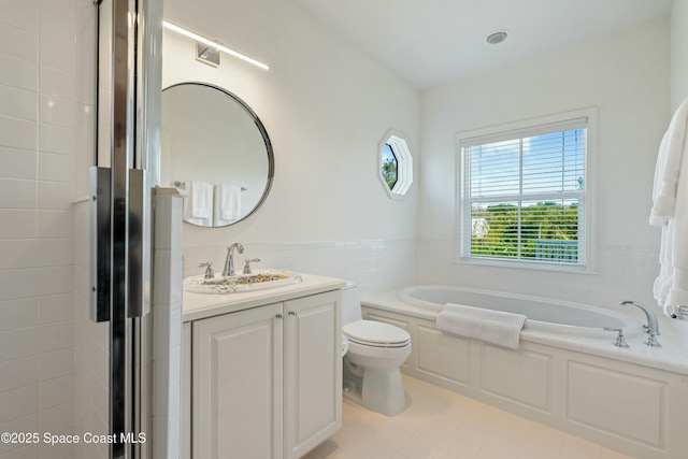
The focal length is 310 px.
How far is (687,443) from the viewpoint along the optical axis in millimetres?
1528

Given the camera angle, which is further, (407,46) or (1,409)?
(407,46)

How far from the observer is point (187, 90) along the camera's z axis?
1616 millimetres

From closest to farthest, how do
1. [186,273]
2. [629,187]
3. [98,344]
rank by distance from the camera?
[98,344] → [186,273] → [629,187]

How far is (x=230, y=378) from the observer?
1184mm

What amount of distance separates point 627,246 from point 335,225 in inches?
90.8

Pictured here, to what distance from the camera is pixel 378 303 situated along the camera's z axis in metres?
2.68

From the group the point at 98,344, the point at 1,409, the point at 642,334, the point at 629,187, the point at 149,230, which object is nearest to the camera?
the point at 149,230

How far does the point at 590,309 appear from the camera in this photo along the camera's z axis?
8.11ft

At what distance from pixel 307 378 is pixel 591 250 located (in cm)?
254

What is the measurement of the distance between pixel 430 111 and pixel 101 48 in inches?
122

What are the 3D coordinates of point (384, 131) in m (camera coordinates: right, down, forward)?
(0.39, -0.95, 2.98)

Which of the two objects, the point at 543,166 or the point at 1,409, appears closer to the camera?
the point at 1,409

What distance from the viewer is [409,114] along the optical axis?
333 centimetres

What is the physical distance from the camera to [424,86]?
3.39m

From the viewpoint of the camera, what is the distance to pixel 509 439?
1.80 m

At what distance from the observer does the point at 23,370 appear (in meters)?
1.05

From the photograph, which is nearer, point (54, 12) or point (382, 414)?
point (54, 12)

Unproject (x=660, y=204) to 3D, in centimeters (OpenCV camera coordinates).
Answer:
(137, -11, 133)

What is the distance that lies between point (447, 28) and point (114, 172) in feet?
8.64

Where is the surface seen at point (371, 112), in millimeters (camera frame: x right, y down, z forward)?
(252, -1077, 2822)

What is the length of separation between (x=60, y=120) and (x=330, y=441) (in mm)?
1968

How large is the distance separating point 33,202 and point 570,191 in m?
3.48
